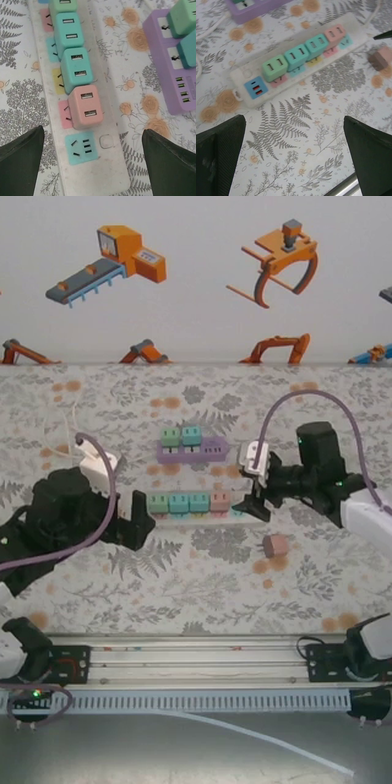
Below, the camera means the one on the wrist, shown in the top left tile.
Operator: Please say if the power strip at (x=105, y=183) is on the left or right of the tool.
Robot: Right
